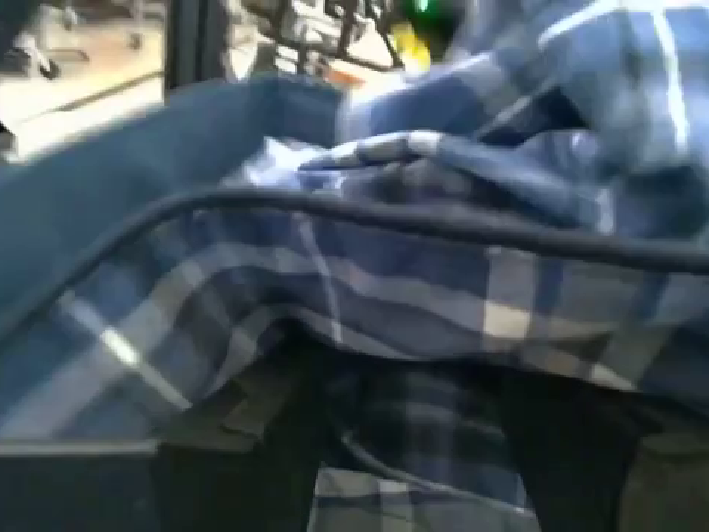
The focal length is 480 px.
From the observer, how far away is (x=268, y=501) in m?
0.066

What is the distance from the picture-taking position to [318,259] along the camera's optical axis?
0.256 feet

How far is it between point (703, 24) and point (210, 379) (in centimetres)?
10.0

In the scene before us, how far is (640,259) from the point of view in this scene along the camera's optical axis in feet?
0.200

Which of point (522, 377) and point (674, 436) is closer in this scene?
point (674, 436)

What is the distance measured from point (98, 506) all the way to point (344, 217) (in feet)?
0.158

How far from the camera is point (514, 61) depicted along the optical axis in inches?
3.07

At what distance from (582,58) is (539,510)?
74 mm

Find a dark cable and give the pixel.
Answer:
(507, 229)

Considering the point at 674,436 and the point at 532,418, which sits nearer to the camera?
the point at 674,436

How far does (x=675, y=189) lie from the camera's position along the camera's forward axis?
0.220ft

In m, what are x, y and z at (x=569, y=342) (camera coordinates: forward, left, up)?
(0.070, -0.032, -0.011)

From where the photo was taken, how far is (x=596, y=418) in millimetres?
66

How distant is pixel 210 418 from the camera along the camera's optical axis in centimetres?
6.4

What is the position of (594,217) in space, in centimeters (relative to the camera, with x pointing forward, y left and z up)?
(7.1, -3.6, 0.7)

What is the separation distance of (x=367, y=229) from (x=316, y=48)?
1851 millimetres

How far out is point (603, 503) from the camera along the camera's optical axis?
64 millimetres
